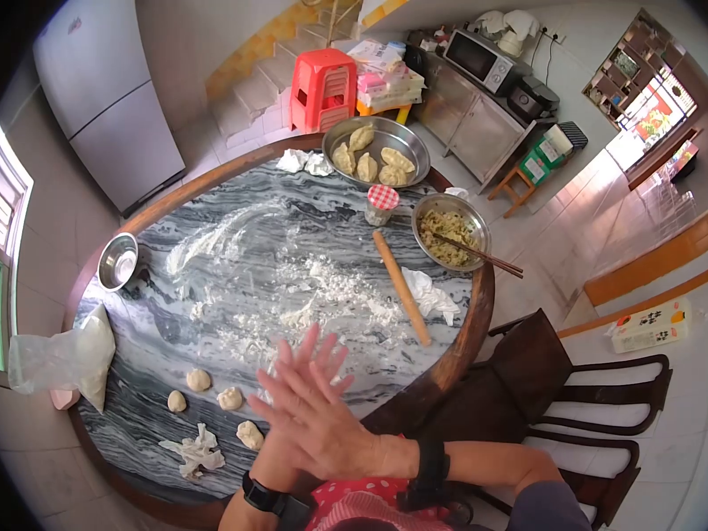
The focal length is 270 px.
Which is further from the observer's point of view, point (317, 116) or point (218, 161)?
point (218, 161)

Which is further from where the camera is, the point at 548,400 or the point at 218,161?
the point at 218,161

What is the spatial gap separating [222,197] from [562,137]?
65.30 inches

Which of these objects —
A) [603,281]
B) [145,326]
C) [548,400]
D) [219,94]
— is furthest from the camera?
[219,94]

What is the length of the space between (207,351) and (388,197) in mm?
516

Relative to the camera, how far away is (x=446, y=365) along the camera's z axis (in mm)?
544

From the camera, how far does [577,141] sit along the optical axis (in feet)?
3.54

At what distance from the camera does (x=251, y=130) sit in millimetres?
1804

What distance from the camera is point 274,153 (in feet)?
2.39

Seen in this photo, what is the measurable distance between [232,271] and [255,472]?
1.399ft

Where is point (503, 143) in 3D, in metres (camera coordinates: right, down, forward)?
(0.940, -0.806, 1.437)

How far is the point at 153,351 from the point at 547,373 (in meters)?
1.42

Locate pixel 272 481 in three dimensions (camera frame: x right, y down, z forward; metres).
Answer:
(-0.104, 0.250, 0.235)

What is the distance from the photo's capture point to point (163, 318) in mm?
507

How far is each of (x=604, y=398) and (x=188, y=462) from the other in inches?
50.23

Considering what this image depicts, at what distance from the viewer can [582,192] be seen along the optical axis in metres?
2.38

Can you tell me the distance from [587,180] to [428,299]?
3.61 metres

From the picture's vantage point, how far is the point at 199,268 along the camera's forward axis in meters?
0.56

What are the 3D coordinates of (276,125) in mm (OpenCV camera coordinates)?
(-612, -1075, 1831)

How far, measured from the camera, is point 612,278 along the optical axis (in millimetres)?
1279

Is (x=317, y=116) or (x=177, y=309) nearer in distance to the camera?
(x=177, y=309)

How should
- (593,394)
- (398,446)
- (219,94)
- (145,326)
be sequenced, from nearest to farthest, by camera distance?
(398,446), (145,326), (593,394), (219,94)

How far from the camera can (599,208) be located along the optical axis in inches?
96.74
